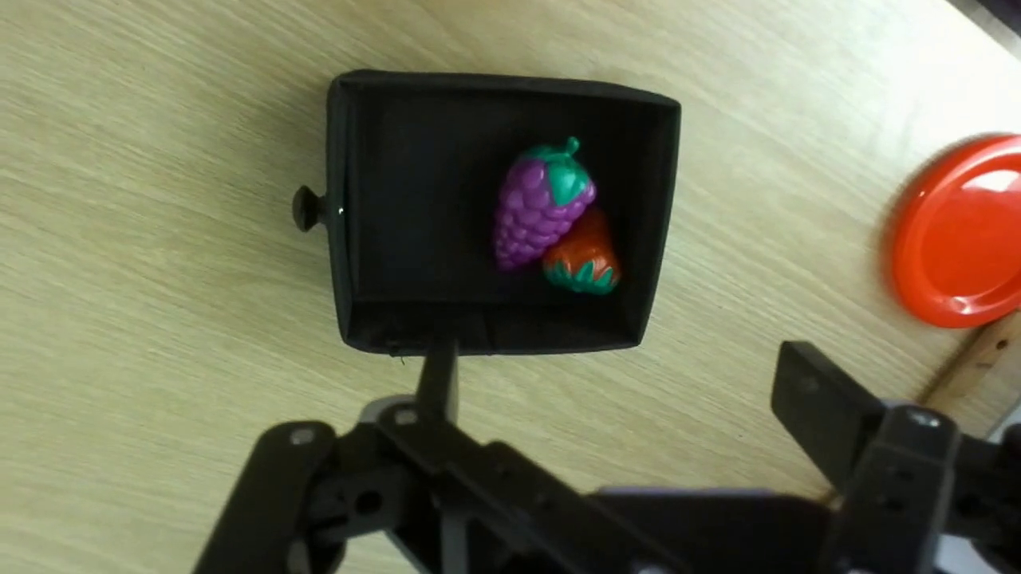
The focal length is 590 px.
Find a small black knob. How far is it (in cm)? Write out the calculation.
Position in the image: (305, 210)
Edge pixels: (308, 186), (308, 231)
Size in the image = 231 − 186 = 45 px
Physical size ≈ 2.3 cm
Distance = focal length × physical size / size in the image = 590 × 2.3 / 45 = 30.2 cm
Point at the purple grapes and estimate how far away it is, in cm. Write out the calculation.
Position in the image: (534, 211)
Edge pixels: (494, 220), (593, 181)
Size in the image = √((593 − 494)² + (220 − 181)²) = 106 px
Physical size ≈ 5.7 cm
Distance = focal length × physical size / size in the image = 590 × 5.7 / 106 = 31.7 cm
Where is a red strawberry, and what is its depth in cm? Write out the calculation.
Position in the image: (585, 245)
Edge pixels: (564, 235), (615, 284)
Size in the image = √((615 − 564)² + (284 − 235)²) = 71 px
Physical size ≈ 4.0 cm
Distance = focal length × physical size / size in the image = 590 × 4.0 / 71 = 33.2 cm
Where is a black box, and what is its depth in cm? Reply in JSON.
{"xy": [423, 190], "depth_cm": 33.8}
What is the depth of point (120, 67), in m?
0.296
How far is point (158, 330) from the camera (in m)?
0.352
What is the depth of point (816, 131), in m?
0.362
